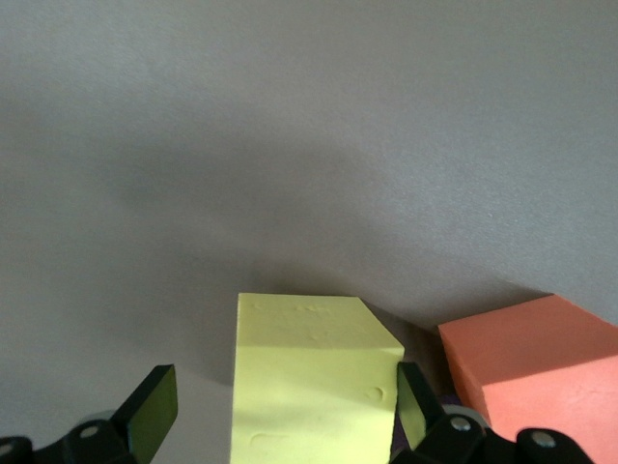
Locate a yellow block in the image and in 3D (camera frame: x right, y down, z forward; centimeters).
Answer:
(311, 378), at (0.0, 5.3, 13.5)

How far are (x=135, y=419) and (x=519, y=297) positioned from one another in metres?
0.18

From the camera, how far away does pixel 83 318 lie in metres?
0.20

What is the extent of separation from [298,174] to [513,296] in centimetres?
12.5

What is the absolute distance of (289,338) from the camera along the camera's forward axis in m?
0.14

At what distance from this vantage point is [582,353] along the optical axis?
0.470ft

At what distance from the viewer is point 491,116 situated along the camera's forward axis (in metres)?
0.17

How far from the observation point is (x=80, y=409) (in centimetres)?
21.4

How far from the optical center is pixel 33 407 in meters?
0.22

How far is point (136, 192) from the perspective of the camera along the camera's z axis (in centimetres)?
19.2

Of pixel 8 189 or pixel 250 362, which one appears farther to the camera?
pixel 8 189

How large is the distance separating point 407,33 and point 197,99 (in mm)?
105

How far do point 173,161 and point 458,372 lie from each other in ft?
0.56

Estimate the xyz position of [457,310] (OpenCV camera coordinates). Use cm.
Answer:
(7.5, 4.0, 19.2)

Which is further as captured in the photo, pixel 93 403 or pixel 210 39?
pixel 93 403

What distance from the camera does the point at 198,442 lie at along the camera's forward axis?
0.21 m

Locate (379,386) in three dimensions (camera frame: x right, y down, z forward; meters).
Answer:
(0.025, 0.057, 0.140)
